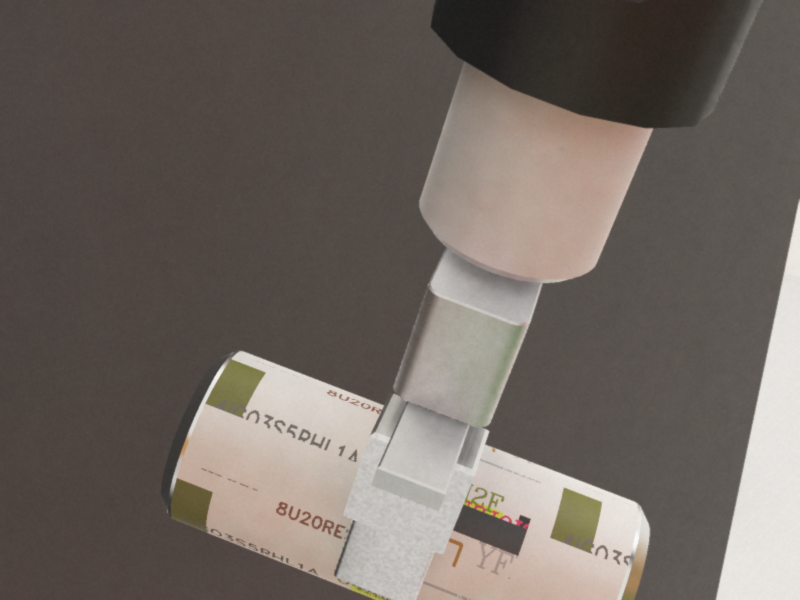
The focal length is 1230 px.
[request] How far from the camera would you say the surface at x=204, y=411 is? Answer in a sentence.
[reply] Along the camera's viewing axis, the surface at x=204, y=411 is 342 millimeters out.
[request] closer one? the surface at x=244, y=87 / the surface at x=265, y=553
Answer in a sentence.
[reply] Looking at the surface at x=244, y=87 and the surface at x=265, y=553, what sits nearer the lens is the surface at x=265, y=553.
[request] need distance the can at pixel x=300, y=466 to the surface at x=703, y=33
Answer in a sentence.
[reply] In the real scene, the can at pixel x=300, y=466 and the surface at x=703, y=33 are separated by 159 millimeters, point to point.
